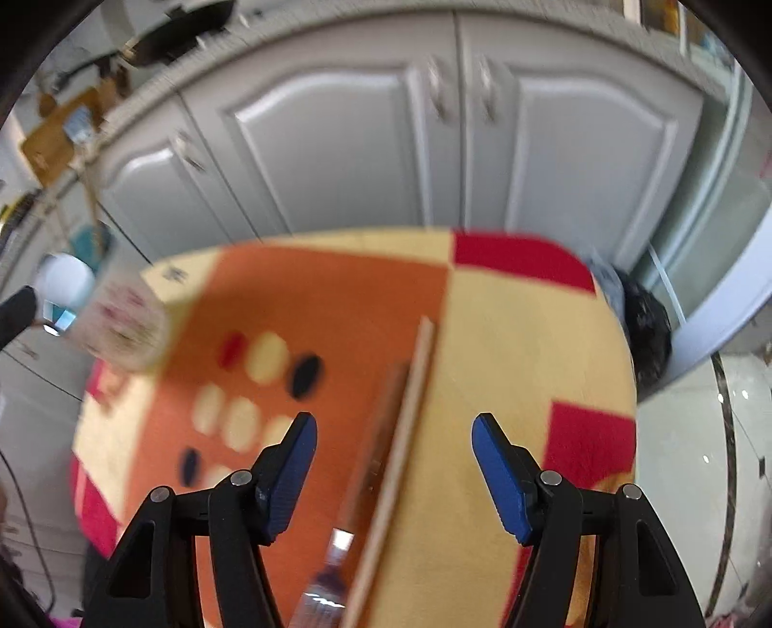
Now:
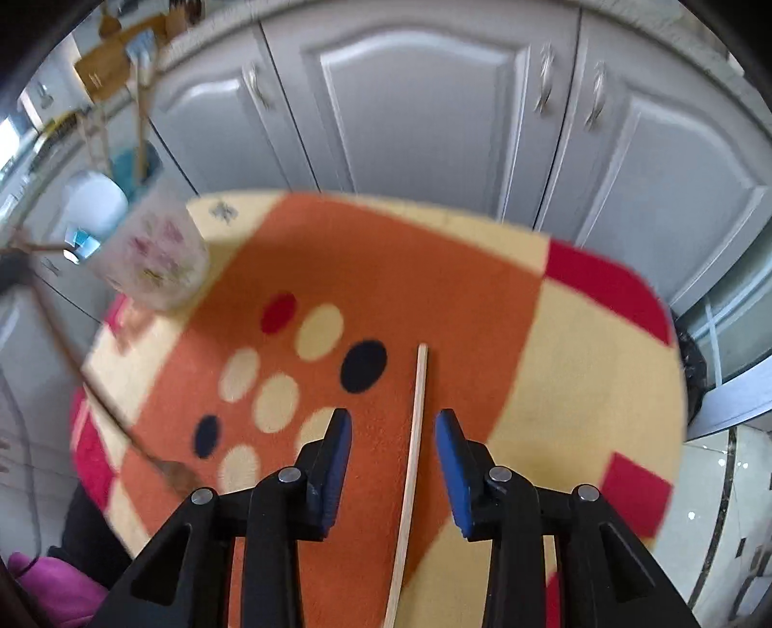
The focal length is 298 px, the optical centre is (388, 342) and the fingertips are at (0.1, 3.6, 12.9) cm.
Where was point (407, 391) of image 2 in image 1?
[346, 390]
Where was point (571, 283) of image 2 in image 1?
[480, 265]
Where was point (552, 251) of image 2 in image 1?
[458, 242]
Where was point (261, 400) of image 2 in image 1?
[228, 425]
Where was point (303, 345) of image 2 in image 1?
[255, 371]
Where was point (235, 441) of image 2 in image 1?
[212, 465]
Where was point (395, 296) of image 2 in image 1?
[324, 314]
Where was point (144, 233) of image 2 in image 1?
[110, 301]
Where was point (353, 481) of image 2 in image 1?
[315, 476]
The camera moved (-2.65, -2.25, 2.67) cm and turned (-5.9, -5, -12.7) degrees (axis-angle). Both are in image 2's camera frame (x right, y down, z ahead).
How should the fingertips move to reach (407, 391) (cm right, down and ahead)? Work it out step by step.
Match in image 1: (346, 390)
Lens distortion: small
Without the rotation = (346, 390) rotated by (5.9, 5, 12.7) degrees = (366, 352)
Disparity in x = 366 - 407 = -41 px
Pixels from centre = 366 - 388 = -22 px
Depth = (focal length * move right - pixels from centre * move ahead) / disparity = (298 * (-2.65) - (-22) * 2.67) / (-41) = (-789.7 - (-58.74)) / (-41) = -730.96 / (-41) = 17.8 cm
Right of the camera = (x - centre x) * depth / focal length = (407 - 388) * 17.8 / 298 = 1.1 cm
Down from the camera = (y - centre y) * depth / focal length = (391 - 342) * 17.8 / 298 = 2.9 cm
From the fingertips = (right, down, depth) - fingertips = (1.1, 2.9, 17.8) - (0.1, 3.6, 12.9) = (1.0, -0.7, 4.9) cm
Between the fingers? no
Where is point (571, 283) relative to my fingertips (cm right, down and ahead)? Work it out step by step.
Match in image 1: (480, 265)
Lens distortion: too large to triangulate
Depth ≈ 18.9 cm
Right of the camera ≈ 13.6 cm
Down from the camera ≈ -4.4 cm
From the fingertips = (right, down, depth) - fingertips = (13.6, -4.4, 18.9) - (0.1, 3.6, 12.9) = (13.5, -8.0, 6.0) cm
Between the fingers? no
